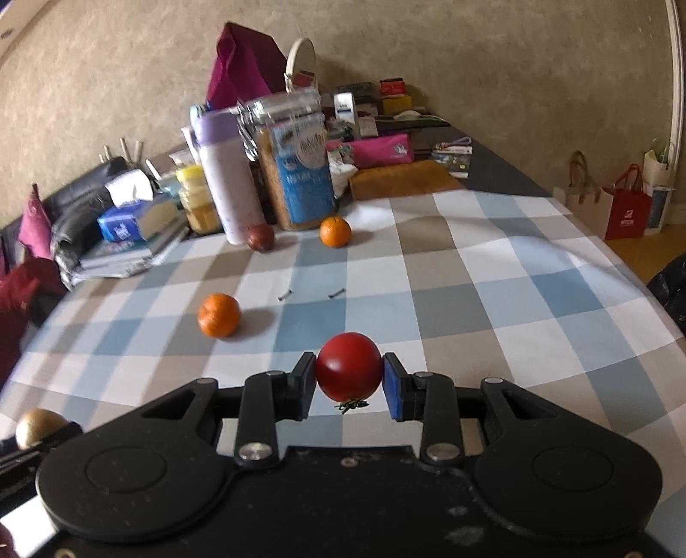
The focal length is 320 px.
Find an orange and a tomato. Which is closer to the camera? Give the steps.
Orange: pixel (334, 229), depth ≈ 37.7 cm
Tomato: pixel (348, 363), depth ≈ 12.5 cm
Depths: 12.5 < 37.7
Answer: tomato
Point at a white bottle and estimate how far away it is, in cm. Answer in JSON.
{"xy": [220, 142], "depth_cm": 35.7}
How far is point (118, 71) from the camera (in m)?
1.10
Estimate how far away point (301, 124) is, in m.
0.35
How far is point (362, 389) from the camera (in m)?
0.12
